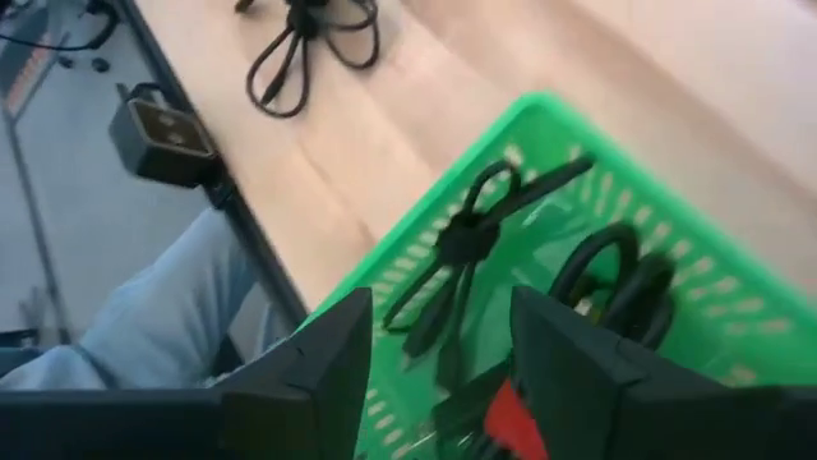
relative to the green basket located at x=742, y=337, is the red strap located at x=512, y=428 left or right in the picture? left
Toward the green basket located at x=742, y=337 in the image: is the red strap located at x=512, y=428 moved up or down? up
